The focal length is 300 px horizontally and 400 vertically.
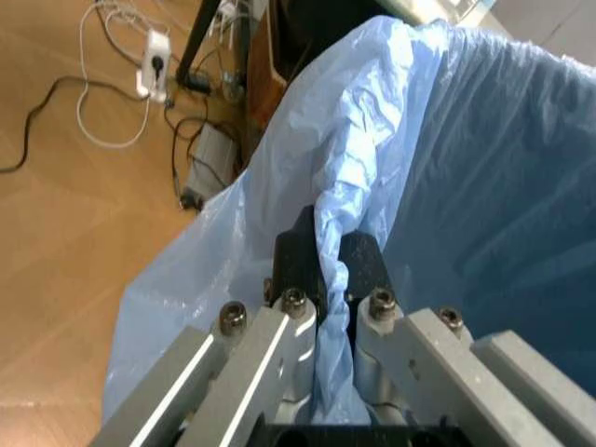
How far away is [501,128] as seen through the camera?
0.579 ft

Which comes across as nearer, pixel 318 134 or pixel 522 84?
pixel 318 134

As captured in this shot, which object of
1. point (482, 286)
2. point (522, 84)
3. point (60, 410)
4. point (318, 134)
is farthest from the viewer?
point (60, 410)

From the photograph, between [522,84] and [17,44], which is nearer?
[522,84]

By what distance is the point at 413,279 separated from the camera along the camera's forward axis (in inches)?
9.04

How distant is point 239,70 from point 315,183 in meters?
1.34

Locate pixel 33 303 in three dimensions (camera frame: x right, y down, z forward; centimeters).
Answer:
(-57.0, 12.9, 64.6)

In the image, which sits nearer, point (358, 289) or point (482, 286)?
point (358, 289)

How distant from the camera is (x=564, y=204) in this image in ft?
0.59

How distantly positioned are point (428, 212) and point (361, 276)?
13.1cm

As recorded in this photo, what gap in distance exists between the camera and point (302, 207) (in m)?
0.13

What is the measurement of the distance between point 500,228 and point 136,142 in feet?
3.32

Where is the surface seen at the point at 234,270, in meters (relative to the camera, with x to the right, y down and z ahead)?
(-0.031, 0.018, 0.152)

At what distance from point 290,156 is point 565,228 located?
0.17 meters

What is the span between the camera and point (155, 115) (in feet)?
3.42

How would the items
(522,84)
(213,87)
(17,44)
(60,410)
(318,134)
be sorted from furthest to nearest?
1. (213,87)
2. (17,44)
3. (60,410)
4. (522,84)
5. (318,134)

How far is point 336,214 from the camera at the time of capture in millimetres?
109

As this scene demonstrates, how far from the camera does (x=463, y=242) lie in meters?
0.21

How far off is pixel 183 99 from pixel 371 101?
1.17 metres

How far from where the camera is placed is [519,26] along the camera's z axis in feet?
5.79

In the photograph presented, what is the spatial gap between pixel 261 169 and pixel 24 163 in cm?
90.3

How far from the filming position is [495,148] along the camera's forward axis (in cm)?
18.2

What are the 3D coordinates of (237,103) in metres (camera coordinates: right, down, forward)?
(-0.251, -0.383, 1.281)
